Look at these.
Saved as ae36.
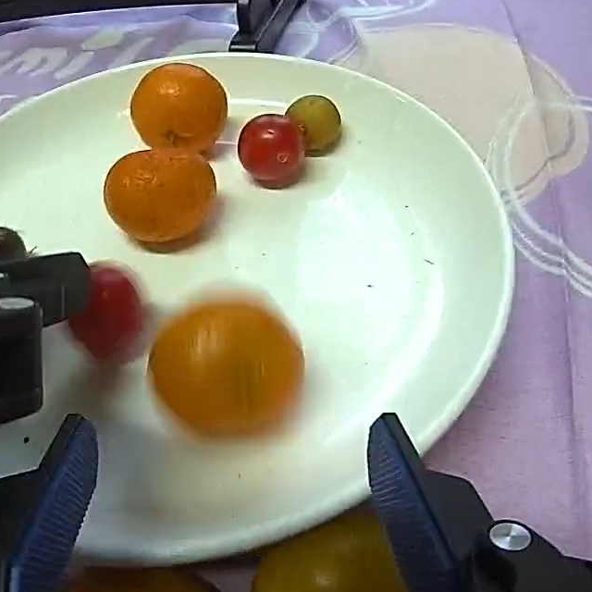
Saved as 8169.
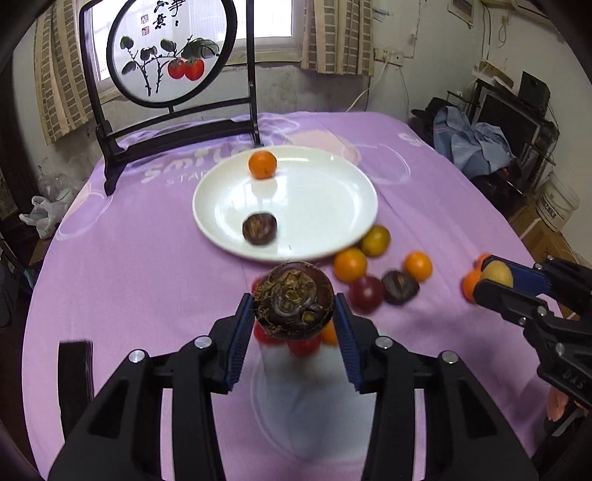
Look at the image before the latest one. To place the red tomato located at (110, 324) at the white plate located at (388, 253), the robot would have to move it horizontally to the right in the image.
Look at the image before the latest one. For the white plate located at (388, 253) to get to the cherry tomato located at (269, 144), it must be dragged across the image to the left.
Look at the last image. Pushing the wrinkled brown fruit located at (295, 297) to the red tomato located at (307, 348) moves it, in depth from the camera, farther
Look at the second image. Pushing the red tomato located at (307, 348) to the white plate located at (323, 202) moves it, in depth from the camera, farther
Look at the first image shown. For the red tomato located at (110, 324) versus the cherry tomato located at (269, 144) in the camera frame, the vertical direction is down.
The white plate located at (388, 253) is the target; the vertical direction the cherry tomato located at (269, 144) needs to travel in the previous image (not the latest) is down.
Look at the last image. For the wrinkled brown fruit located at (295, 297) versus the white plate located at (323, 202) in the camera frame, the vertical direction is down.
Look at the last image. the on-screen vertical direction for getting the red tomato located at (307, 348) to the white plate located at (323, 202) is up
